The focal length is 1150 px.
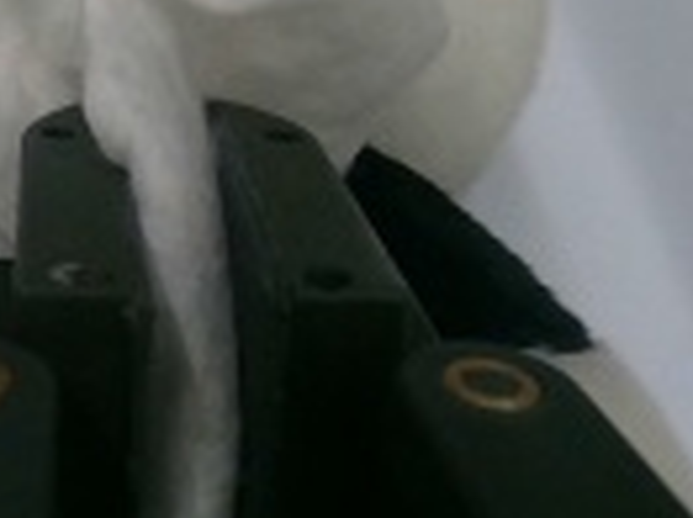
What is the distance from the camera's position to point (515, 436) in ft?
0.236

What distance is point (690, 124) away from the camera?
0.830 feet

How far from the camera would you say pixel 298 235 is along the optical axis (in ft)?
0.280

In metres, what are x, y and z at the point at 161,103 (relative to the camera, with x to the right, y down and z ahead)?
(-0.015, -0.013, 0.096)

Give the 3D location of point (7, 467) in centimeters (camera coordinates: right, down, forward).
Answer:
(-1.8, 1.2, 6.2)

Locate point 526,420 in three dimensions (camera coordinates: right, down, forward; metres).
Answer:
(0.010, 0.009, 0.074)

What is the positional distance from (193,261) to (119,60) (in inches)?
0.73

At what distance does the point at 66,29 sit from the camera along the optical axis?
0.104m

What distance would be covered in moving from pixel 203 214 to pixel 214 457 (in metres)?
0.019

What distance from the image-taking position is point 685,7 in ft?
0.846

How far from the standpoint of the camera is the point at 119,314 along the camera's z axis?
0.076 meters

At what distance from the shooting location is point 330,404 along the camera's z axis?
0.080m

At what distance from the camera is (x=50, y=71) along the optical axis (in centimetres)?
10.8

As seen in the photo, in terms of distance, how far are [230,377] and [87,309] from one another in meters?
0.018

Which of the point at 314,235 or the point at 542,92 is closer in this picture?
the point at 314,235

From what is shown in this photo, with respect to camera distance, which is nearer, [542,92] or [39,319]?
[39,319]

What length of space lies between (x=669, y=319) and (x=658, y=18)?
2.44 inches

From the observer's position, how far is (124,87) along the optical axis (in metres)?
0.095

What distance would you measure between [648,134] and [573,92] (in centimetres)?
1.6
